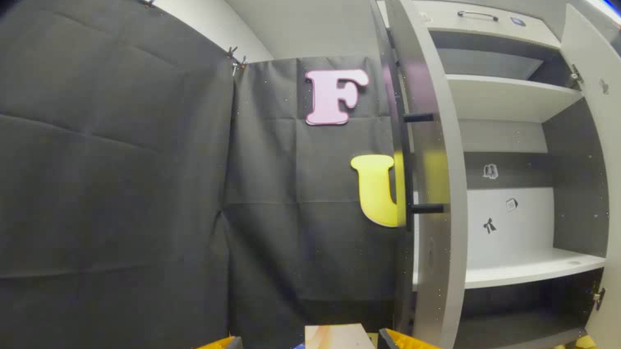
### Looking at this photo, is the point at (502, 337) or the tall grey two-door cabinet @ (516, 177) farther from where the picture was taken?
the tall grey two-door cabinet @ (516, 177)

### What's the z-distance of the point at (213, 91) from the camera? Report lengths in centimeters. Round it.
108 cm, roughly.

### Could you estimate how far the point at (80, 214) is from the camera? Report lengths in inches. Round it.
About 18 in from the camera.

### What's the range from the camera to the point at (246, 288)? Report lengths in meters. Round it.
0.92 m or so.

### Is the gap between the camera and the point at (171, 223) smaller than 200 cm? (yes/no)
Yes.

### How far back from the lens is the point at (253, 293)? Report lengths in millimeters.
About 908 mm.

